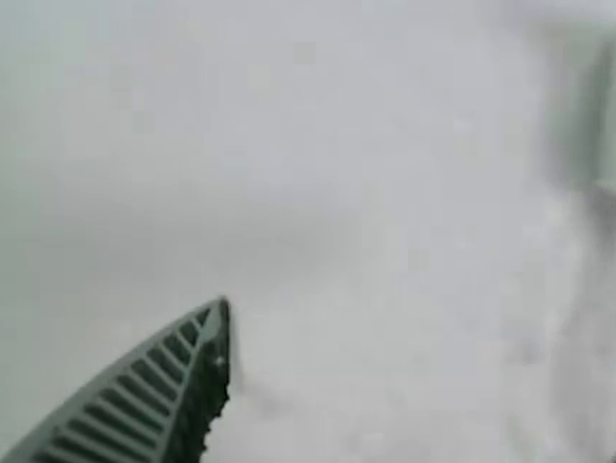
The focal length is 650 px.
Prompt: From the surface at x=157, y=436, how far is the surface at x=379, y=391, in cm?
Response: Roughly 12.4 centimetres.

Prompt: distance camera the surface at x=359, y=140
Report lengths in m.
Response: Somewhere near 0.187 metres.

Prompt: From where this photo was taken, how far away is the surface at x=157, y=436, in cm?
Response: About 9.3 centimetres from the camera.

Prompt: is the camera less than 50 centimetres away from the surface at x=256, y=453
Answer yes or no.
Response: Yes.

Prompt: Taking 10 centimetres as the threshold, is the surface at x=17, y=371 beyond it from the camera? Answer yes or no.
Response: Yes.

